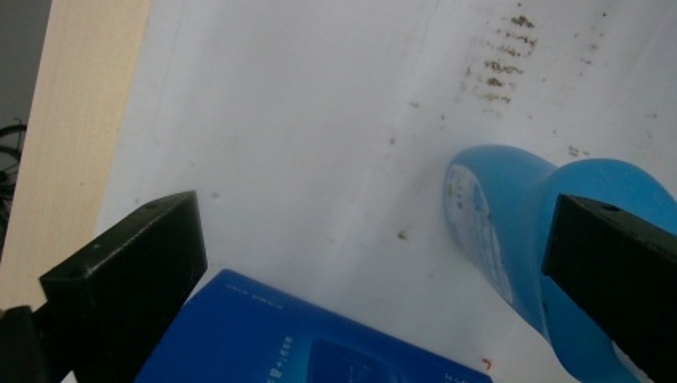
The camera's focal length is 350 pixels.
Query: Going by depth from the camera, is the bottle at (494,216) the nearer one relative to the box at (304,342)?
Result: yep
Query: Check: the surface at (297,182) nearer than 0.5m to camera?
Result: yep
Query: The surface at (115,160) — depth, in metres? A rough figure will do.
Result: about 0.29m
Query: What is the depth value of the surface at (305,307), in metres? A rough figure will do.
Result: about 0.29m
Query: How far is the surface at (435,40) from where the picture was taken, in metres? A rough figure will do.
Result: about 0.26m
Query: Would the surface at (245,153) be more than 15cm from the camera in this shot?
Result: yep
